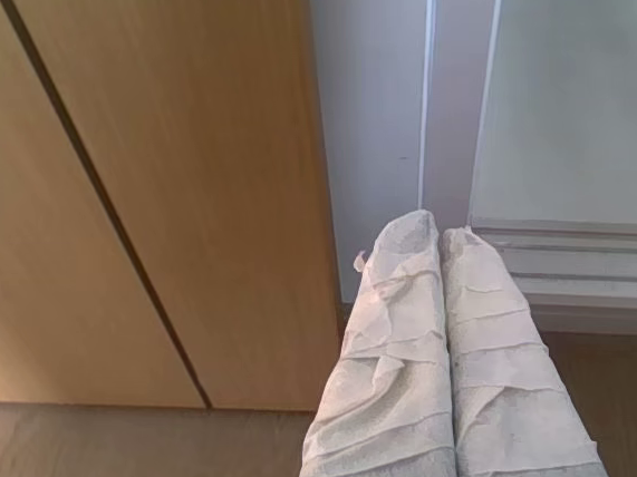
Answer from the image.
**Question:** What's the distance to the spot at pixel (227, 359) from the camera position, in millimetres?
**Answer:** Looks like 707 millimetres.

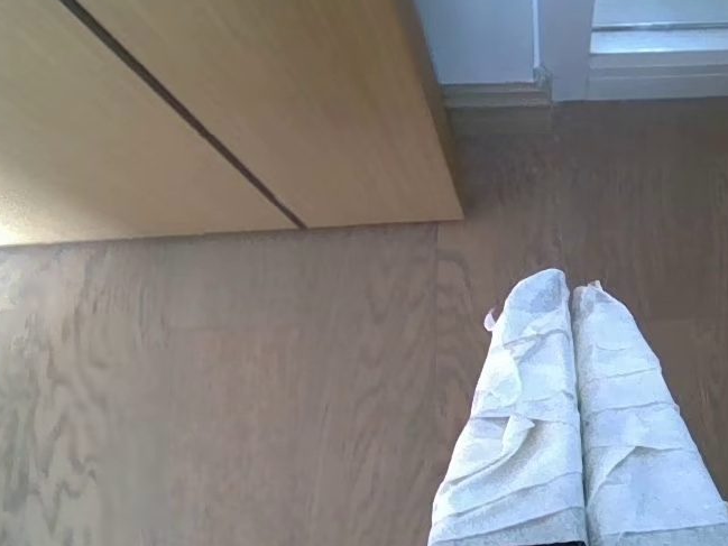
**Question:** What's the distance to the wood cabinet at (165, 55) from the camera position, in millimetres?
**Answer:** Looks like 440 millimetres.

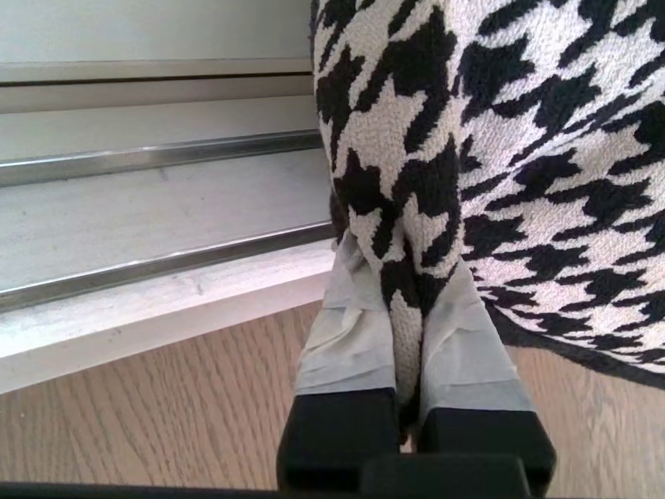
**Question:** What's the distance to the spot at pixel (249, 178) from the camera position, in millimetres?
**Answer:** Looks like 207 millimetres.

